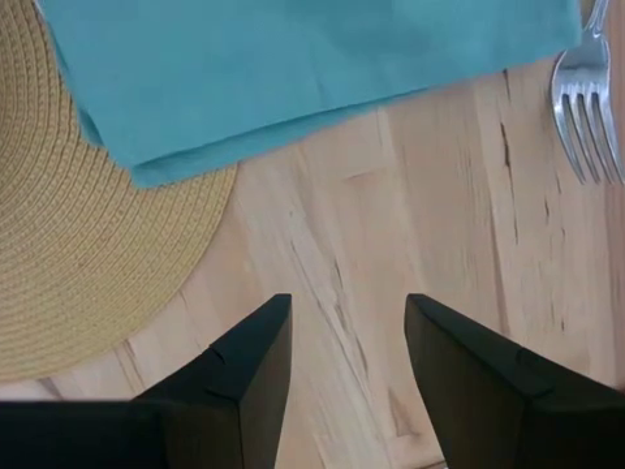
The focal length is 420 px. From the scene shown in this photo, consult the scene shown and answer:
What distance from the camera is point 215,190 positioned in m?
0.218

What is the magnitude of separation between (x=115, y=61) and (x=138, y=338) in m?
0.151

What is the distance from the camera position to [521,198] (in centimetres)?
22.2

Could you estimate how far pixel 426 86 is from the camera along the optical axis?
0.668 ft

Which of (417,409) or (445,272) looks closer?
(445,272)

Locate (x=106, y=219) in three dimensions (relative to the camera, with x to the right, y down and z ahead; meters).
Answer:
(-0.110, -0.008, 0.223)

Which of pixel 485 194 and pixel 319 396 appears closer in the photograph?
pixel 485 194

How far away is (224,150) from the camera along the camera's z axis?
212 millimetres

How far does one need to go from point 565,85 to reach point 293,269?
164 mm

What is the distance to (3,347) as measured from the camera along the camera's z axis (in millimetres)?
246

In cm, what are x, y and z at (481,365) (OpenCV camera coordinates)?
(2.8, 2.1, 6.9)

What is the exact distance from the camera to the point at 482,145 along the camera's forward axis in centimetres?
21.4

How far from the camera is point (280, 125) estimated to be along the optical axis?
0.687 ft

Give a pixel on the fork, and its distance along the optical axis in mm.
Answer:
[587, 117], 207 mm

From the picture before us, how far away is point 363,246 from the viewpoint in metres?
0.230

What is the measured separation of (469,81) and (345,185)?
78 mm

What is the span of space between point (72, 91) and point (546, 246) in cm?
25.7

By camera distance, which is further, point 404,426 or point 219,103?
point 404,426
